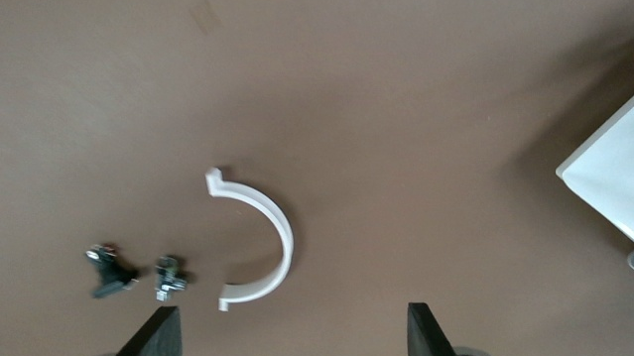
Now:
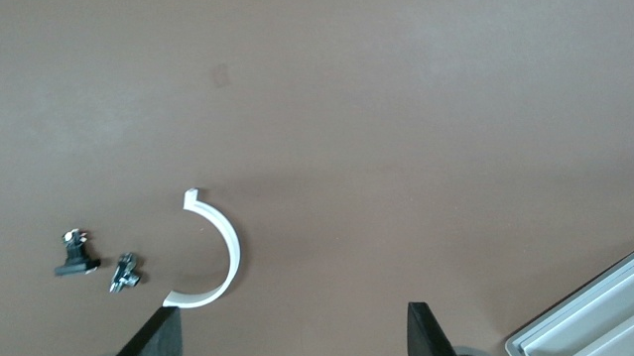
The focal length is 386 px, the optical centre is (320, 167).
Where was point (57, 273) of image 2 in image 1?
[95, 296]
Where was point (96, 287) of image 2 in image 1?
[143, 300]
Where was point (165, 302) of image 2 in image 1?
[220, 300]
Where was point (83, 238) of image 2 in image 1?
[111, 252]
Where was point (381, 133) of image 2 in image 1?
[434, 38]
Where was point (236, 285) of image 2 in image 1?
[298, 261]
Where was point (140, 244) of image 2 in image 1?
[174, 244]
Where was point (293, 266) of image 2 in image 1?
[356, 227]
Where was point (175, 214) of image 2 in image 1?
[202, 203]
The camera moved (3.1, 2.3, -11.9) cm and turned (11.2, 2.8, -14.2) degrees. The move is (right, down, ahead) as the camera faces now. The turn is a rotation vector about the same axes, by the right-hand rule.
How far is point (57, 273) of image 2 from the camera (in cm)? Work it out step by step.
Match in image 1: (95, 296)
Lens distortion: small
Corrected for the turn = (95, 296) rotated by (-11.2, -2.8, 14.2) degrees = (13, 321)
Parallax in y = 321 - 273 = 48 px
Pixels from centre = 321 - 167 = 154 px
Depth = (focal length · move down - pixels from centre · move ahead) / parallax = (386 · 2.3 - 154 · (-11.9)) / 48 = (887.8 - (-1832.6)) / 48 = 2720.4 / 48 = 56.7 cm
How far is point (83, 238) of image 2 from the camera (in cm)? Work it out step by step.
Match in image 1: (111, 252)
Lens distortion: small
Corrected for the turn = (111, 252) rotated by (-11.2, -2.8, 14.2) degrees = (49, 276)
Parallax in y = 276 - 238 = 38 px
Pixels from centre = 276 - 167 = 109 px
Depth = (focal length · move down - pixels from centre · move ahead) / parallax = (386 · 2.3 - 109 · (-11.9)) / 38 = (887.8 - (-1297.1)) / 38 = 2184.9 / 38 = 57.5 cm
